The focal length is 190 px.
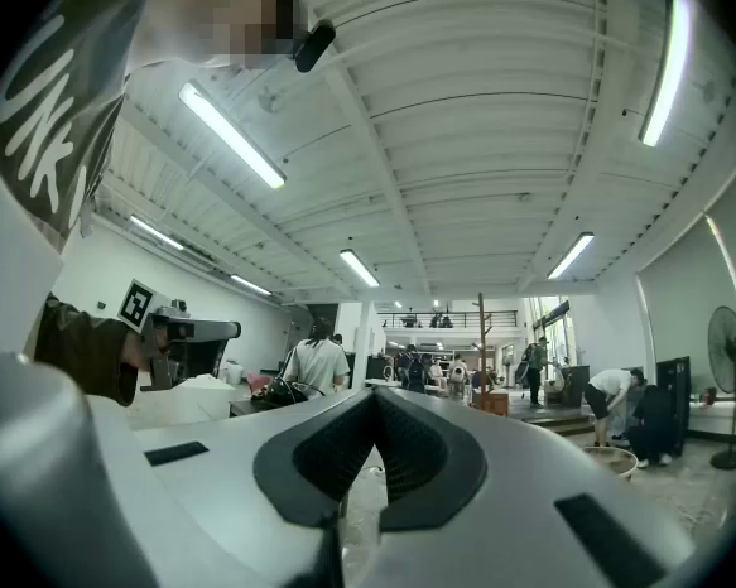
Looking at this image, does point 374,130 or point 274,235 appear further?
point 274,235

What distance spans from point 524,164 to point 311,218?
2.533m

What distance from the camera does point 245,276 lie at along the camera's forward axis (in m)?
4.318

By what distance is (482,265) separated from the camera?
117.21 inches

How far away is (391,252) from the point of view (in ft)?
9.989

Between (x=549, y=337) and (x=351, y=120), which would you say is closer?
(x=351, y=120)

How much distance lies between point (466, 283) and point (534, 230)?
6.499 feet

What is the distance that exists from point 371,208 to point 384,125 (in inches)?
39.12

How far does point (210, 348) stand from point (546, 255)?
11.985ft

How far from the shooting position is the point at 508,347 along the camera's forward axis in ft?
20.898

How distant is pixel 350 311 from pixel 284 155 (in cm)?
418.7

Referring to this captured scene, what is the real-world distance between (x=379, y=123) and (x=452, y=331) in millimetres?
6266

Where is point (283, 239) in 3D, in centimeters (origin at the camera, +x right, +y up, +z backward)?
(-135.9, 87.8, -287.0)

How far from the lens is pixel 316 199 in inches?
83.41

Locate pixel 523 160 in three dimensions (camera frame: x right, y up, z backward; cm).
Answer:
(138.6, 120.7, -120.5)

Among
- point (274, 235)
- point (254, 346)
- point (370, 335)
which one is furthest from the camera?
point (254, 346)

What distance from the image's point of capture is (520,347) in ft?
19.840

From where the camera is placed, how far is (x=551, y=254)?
87.57 inches

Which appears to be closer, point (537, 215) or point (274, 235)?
point (537, 215)

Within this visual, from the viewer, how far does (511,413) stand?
2.762 m

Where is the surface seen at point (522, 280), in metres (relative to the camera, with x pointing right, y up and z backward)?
(2.948, 0.256, -3.042)

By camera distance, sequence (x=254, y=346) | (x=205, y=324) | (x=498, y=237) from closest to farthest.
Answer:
1. (x=205, y=324)
2. (x=498, y=237)
3. (x=254, y=346)

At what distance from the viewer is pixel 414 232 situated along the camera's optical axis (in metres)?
2.490
